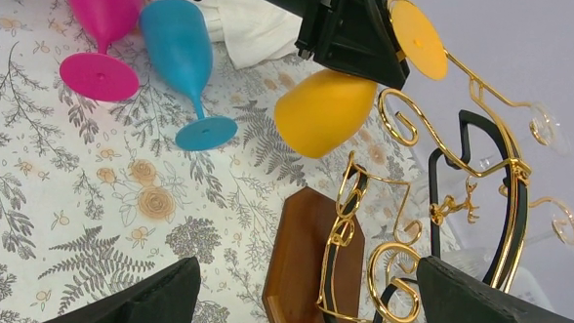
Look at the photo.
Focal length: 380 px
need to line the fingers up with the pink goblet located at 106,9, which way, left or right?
left

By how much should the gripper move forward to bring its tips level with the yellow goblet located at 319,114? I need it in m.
0.240

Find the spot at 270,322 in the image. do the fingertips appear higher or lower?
higher

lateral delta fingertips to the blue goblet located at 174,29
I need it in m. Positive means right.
-0.162

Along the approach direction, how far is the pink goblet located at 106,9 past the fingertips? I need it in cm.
35.8

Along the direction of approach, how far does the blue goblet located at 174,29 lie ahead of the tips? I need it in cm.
37.3

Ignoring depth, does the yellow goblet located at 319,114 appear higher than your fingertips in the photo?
yes

